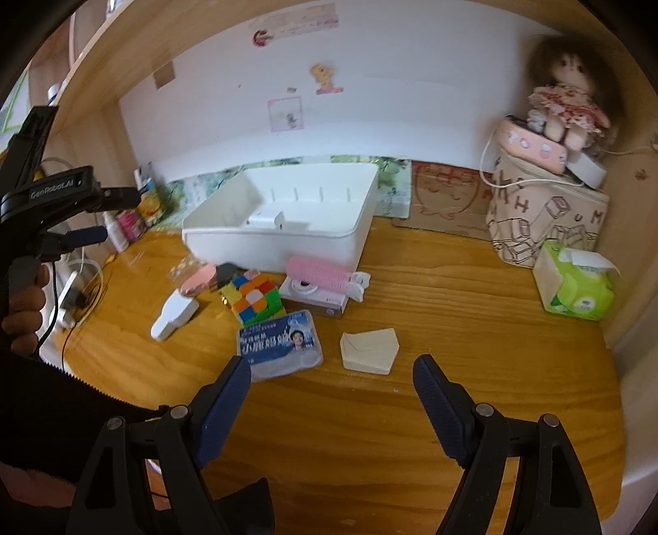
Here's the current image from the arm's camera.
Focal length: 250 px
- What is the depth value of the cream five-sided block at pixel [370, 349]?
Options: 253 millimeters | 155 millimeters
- 253 millimeters
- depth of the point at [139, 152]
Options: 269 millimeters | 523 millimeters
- 523 millimeters
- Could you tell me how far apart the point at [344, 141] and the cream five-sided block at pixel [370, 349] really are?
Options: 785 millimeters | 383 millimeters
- 383 millimeters
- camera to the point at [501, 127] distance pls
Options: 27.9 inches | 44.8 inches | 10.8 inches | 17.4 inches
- 10.8 inches
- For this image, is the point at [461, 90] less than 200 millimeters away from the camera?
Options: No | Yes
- No
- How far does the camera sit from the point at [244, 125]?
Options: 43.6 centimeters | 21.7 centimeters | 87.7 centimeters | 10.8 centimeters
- 43.6 centimeters
